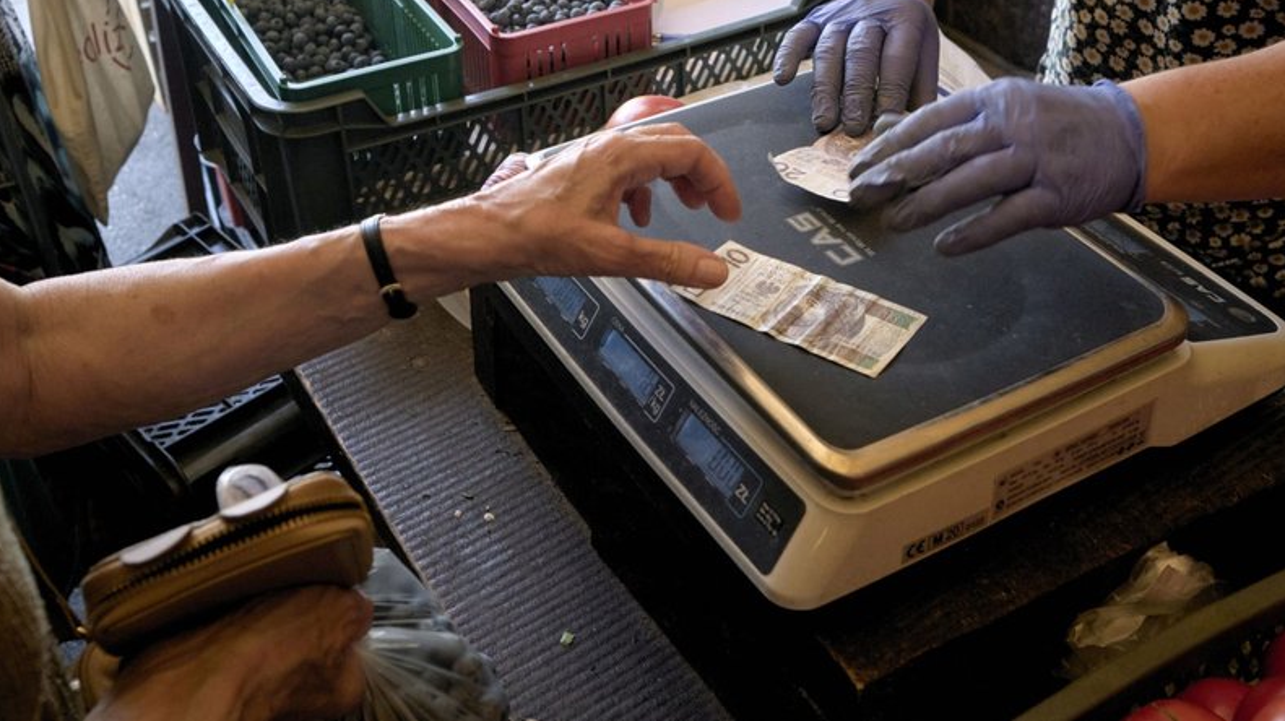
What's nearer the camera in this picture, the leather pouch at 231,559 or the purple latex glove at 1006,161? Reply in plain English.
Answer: Pretty sure it's the leather pouch.
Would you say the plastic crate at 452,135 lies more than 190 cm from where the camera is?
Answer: Nope
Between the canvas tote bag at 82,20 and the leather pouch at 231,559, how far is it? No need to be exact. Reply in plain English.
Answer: Just about 110 cm.
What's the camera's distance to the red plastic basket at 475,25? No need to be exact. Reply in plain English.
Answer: It's roughly 137 cm from the lens.
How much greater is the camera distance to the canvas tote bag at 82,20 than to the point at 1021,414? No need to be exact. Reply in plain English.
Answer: It's 91 cm farther away.
